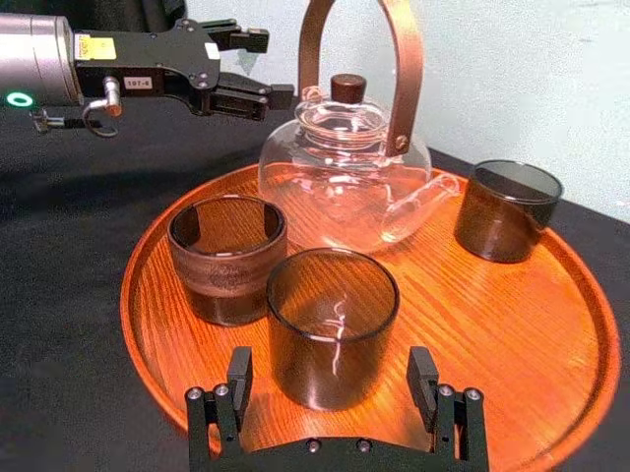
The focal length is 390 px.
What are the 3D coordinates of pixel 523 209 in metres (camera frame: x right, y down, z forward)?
(0.148, -0.023, 0.278)

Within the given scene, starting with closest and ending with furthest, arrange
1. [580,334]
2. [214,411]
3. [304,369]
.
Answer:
[214,411], [304,369], [580,334]

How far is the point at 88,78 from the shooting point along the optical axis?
26.6cm

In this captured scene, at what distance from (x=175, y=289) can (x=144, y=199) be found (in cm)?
15.3

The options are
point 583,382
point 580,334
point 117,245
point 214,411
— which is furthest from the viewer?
point 117,245

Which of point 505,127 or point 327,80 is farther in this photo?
point 327,80

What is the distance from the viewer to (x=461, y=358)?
0.234m

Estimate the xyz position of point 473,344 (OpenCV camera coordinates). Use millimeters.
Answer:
(99, 65, 242)

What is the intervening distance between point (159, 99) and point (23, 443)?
574 millimetres

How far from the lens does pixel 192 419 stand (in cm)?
14.3

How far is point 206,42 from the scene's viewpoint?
30.2 centimetres

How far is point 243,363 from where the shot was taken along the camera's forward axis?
0.533ft

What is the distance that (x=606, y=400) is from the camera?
193 millimetres

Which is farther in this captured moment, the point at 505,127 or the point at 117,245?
the point at 505,127

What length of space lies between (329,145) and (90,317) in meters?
0.201

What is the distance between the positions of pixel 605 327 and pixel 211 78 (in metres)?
0.313

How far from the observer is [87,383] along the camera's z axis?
21.6 cm

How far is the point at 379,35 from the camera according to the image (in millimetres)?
515

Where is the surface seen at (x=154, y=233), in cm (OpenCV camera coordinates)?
(-12.9, -0.7, 30.6)

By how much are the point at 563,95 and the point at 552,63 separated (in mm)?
33

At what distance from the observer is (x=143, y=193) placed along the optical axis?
39.0 centimetres

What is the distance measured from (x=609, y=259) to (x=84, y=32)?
0.447 meters
